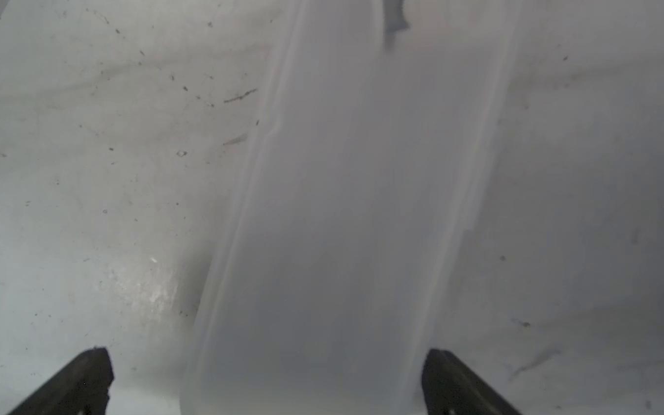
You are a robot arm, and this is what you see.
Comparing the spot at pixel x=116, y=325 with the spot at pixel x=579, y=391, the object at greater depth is the spot at pixel x=579, y=391.
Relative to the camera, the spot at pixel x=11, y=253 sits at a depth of 113mm.
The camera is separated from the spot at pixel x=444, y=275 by 134mm.
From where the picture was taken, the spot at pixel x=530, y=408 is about 141mm away.
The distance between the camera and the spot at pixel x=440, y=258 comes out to 133mm.
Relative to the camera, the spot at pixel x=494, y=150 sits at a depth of 132mm.
